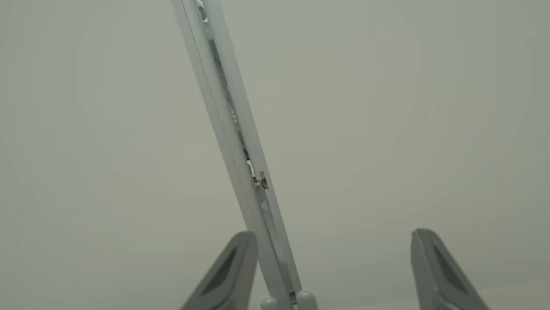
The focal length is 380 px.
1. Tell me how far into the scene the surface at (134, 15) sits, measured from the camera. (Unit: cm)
68.6
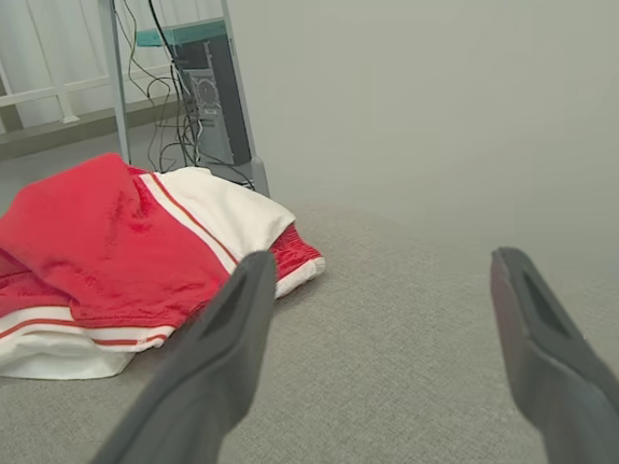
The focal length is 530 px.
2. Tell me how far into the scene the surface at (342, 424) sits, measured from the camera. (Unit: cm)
29.0
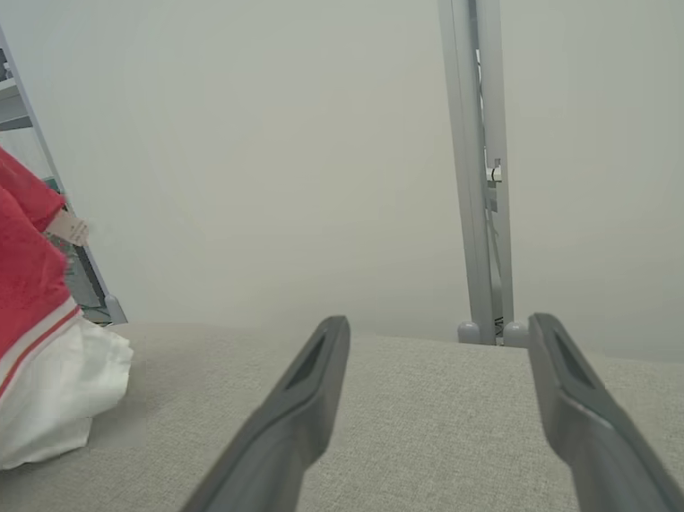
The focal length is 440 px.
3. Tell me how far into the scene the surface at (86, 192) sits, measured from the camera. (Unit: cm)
108.9
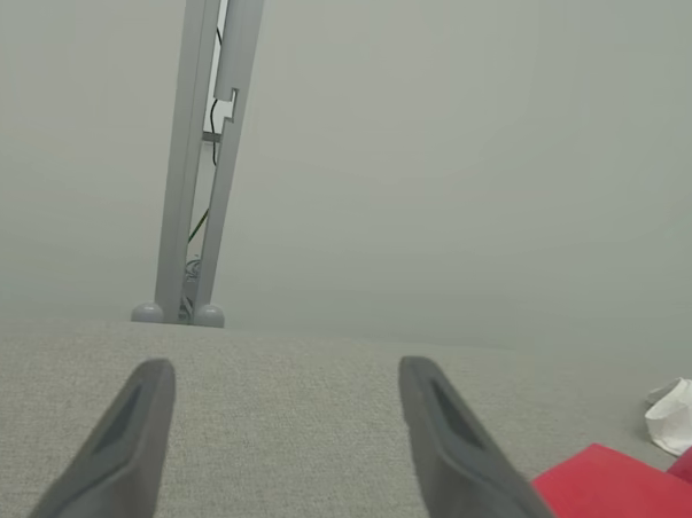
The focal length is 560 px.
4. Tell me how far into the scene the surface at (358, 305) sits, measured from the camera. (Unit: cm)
74.7
